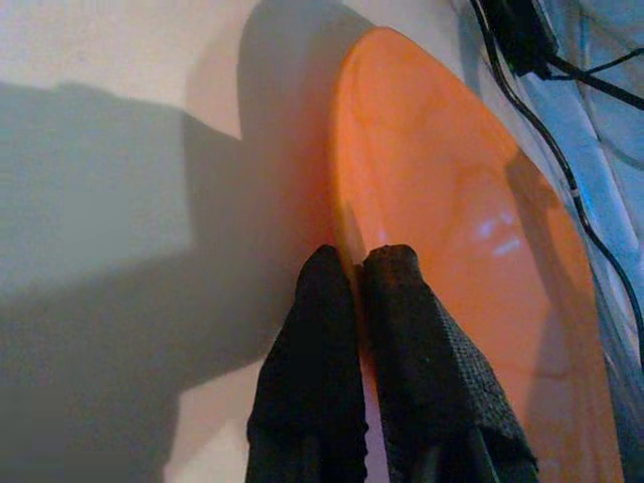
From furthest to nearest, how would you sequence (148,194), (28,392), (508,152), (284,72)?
(508,152)
(284,72)
(148,194)
(28,392)

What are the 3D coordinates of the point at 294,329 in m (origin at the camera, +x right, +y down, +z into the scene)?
(-0.005, 0.014, 0.070)

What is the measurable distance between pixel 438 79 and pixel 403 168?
0.183 feet

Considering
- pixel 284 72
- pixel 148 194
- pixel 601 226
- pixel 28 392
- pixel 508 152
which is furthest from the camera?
pixel 601 226

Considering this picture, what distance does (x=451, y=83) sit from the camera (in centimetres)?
18.3

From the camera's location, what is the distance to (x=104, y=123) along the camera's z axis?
0.083 meters

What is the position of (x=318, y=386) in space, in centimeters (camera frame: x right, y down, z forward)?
(-0.1, 2.1, 6.0)

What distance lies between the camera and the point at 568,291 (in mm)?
223

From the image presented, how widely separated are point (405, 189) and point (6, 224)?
0.116m

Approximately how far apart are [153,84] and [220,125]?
0.059 ft

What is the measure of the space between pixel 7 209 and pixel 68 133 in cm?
1.9

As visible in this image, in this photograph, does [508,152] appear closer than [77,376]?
No

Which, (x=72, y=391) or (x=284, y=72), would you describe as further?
(x=284, y=72)

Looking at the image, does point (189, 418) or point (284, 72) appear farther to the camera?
point (284, 72)

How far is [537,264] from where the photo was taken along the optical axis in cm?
21.6

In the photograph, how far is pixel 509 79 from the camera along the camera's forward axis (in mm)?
337

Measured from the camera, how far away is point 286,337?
69mm

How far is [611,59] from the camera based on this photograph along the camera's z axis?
1.155 ft

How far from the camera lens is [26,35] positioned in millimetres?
77

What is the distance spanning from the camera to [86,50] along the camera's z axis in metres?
0.084

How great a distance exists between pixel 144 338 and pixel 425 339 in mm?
52

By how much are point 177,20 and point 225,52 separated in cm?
1.4

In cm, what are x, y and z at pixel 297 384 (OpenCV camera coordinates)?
(-0.4, 2.1, 6.1)
